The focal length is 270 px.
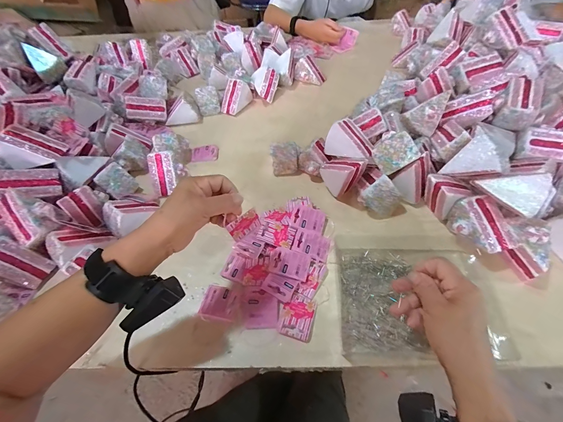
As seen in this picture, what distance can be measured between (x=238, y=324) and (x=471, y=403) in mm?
269

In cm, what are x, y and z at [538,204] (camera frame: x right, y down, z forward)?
(36.9, -0.9, 39.3)

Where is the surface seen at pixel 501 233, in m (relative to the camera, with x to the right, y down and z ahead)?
(0.332, 0.034, 0.410)

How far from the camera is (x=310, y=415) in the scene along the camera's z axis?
1.701 ft

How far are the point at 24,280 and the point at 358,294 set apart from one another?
49.4 centimetres

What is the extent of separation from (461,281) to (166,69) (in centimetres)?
80.4

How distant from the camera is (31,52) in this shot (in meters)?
0.54

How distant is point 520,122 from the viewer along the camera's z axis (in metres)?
0.49

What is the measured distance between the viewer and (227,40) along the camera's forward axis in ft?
2.59

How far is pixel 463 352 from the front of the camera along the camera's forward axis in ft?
0.81

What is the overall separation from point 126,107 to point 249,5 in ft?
4.73

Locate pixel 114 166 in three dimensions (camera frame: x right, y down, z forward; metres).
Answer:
(-0.286, -0.077, 0.468)

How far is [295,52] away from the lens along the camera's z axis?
2.526ft

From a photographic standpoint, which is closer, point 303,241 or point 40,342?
point 40,342

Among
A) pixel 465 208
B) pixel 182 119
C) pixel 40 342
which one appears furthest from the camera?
pixel 182 119

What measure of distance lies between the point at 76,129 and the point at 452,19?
2.867 ft

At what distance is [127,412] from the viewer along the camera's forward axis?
2.646ft

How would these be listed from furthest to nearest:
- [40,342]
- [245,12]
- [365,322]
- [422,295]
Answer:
[245,12] > [365,322] > [422,295] > [40,342]

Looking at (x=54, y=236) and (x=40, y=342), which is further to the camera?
(x=54, y=236)

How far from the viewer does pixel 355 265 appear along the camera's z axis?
0.43 metres

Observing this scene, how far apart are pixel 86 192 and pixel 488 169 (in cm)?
61.9

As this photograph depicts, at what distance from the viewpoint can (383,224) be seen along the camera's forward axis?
48.6 cm

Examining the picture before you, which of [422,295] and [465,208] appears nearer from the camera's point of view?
[422,295]
